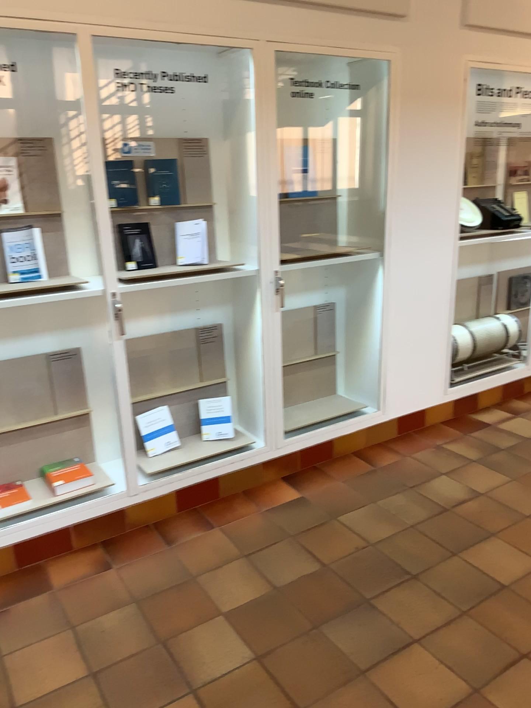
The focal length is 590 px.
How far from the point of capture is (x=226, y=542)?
104 inches

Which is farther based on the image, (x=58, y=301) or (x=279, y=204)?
(x=279, y=204)

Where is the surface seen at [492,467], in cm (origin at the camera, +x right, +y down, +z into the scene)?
(125, 66, 322)

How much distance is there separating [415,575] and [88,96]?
2.44 m

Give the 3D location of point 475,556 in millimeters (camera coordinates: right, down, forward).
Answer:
(892, 885, 2482)

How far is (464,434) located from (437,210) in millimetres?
1377

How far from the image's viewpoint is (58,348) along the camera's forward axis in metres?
2.79

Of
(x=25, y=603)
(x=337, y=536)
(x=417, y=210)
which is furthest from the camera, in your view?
(x=417, y=210)

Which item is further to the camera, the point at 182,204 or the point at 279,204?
the point at 279,204

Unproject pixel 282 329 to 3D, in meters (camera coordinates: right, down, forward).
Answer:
(0.10, -0.10, 3.47)

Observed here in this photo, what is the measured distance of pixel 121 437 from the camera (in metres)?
2.68

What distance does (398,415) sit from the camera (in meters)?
3.65

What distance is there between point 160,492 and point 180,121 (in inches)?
71.3

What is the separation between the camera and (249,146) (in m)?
2.78

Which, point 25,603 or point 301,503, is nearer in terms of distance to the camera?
point 25,603

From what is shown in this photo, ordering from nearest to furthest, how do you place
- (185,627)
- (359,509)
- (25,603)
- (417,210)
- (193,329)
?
1. (185,627)
2. (25,603)
3. (359,509)
4. (193,329)
5. (417,210)

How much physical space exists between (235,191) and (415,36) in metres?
1.24

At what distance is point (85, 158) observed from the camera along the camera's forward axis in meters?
2.66

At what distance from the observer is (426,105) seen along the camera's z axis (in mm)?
3211

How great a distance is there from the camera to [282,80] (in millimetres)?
3156

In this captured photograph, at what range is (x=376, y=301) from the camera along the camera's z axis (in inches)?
133

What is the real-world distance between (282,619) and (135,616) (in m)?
0.55

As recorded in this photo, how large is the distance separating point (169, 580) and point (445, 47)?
3015mm
